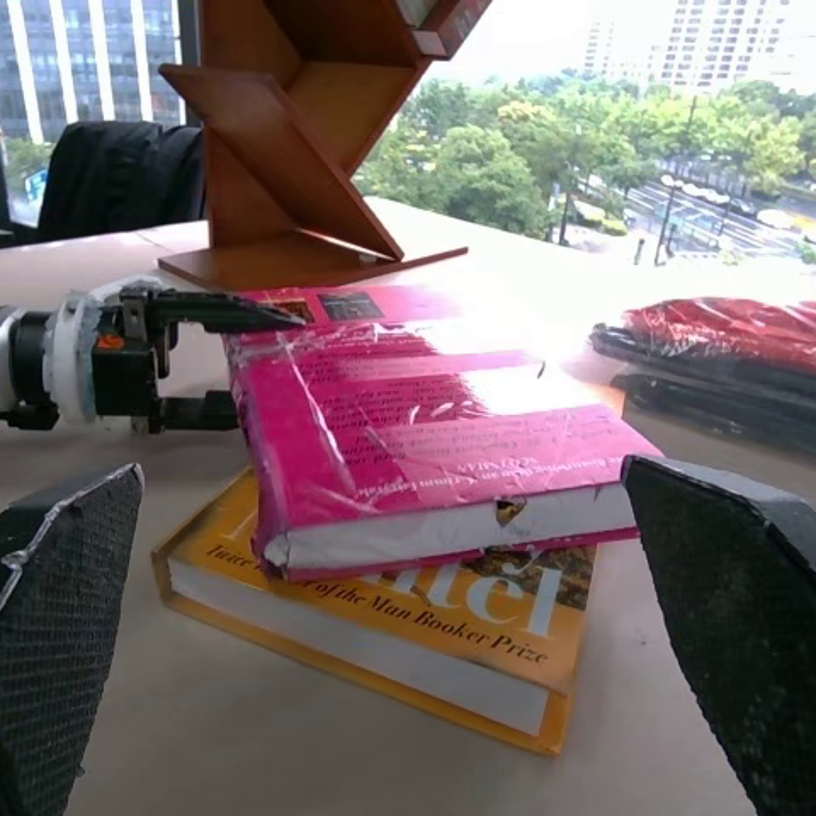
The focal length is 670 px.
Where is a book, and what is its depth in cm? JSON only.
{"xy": [473, 641], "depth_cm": 21.7}
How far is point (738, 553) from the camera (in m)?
0.073
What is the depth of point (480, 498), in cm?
23.0
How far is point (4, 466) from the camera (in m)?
0.334
